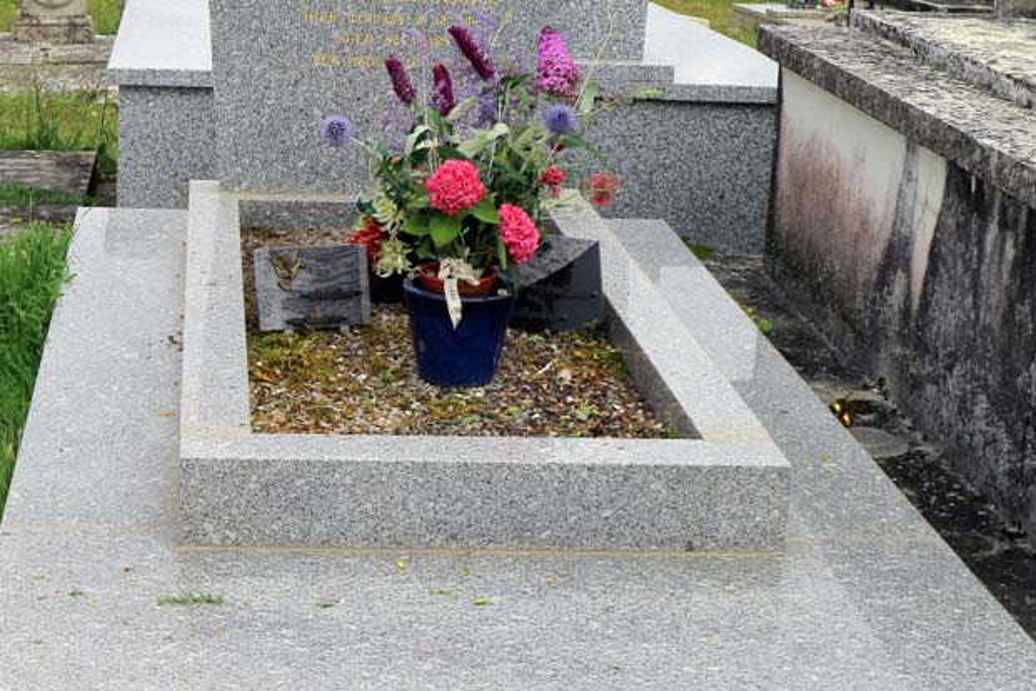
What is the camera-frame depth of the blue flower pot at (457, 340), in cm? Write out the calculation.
Edge pixels: (404, 304), (512, 304)
True span across the line of sight ≈ 25.9 cm
Span in the image = 512 - 404 = 108 px
Focal length ≈ 1650 px
Distance from the camera = focal length · true span / span in the image = 1650 · 25.9 / 108 = 395.7 cm
